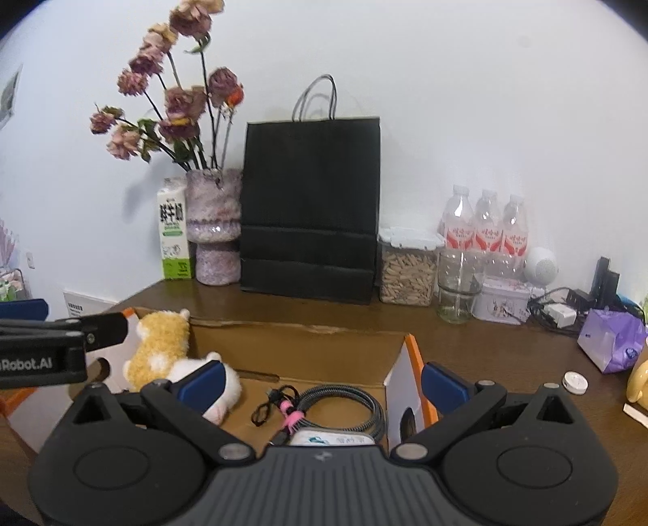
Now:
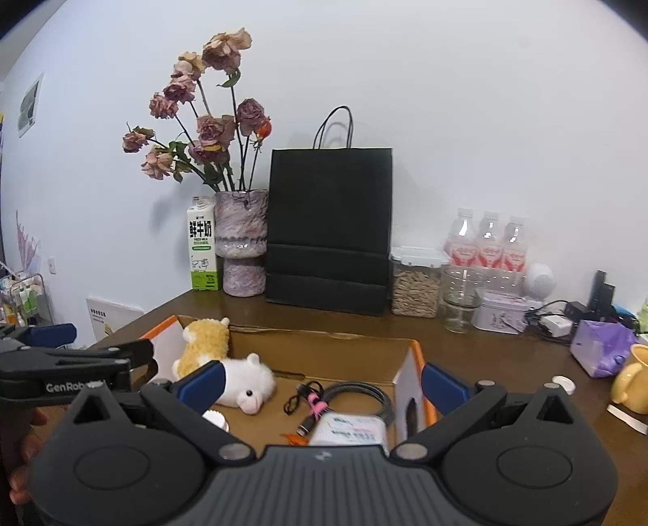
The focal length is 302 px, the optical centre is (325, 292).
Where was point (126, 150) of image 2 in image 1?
[94, 131]
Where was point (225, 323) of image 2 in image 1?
[185, 316]
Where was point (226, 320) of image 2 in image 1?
[185, 312]
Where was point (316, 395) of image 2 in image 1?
[290, 403]
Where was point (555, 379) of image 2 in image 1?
[566, 376]
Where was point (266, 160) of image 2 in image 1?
[240, 135]
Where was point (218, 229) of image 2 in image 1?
[189, 211]
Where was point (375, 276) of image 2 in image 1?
[361, 259]
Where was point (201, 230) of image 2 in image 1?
[172, 213]
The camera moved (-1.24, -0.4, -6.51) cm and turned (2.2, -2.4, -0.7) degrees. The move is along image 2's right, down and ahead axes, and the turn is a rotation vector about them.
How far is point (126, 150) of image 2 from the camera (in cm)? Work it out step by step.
Match in image 1: (94, 131)
Lens distortion: too large to triangulate
Depth ≈ 54.4 cm
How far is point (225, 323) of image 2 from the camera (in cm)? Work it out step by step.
Match in image 1: (185, 316)
Lens distortion: too large to triangulate
Depth ≈ 37.8 cm
